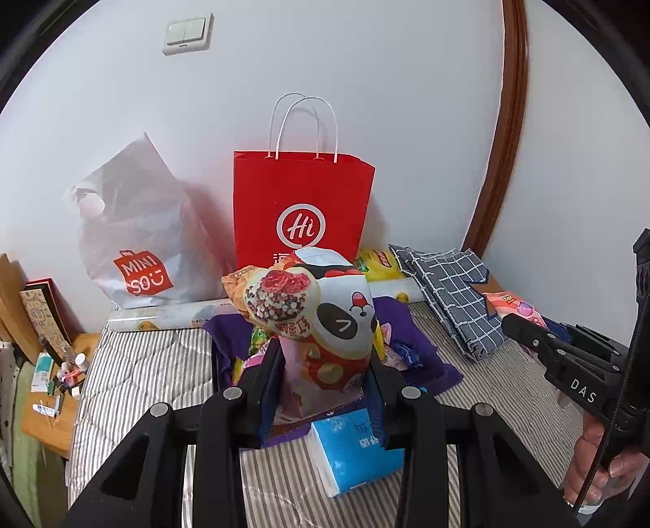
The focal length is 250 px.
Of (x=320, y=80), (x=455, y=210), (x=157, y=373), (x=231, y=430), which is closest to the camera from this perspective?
(x=231, y=430)

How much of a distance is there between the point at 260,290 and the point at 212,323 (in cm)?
31.8

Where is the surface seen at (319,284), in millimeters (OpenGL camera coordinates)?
(0, -1, -91)

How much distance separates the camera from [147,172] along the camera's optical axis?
256 millimetres

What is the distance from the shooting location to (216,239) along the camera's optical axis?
487 mm

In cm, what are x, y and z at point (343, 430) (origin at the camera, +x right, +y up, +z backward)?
(2.4, -15.5, -22.8)

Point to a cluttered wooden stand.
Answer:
[59, 428]

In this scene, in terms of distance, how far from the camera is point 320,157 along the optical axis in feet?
1.419

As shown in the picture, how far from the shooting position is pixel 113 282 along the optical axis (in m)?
0.325

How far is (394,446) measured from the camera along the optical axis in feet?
0.211

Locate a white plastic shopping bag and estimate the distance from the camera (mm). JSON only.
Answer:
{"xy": [134, 240], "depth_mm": 289}

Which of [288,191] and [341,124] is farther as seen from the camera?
[341,124]

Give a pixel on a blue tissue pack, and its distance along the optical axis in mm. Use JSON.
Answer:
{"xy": [358, 447], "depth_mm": 211}

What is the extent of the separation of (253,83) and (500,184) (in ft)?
2.235

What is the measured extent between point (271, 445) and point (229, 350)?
6.27 inches

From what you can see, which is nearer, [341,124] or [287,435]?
[287,435]

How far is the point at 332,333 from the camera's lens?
8.7 cm

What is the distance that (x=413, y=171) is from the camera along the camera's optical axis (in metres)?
0.522

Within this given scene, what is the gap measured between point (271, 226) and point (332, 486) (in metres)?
0.379

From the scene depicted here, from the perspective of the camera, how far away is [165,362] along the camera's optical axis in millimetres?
324

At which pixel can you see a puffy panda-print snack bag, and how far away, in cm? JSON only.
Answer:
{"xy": [325, 321], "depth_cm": 8.6}
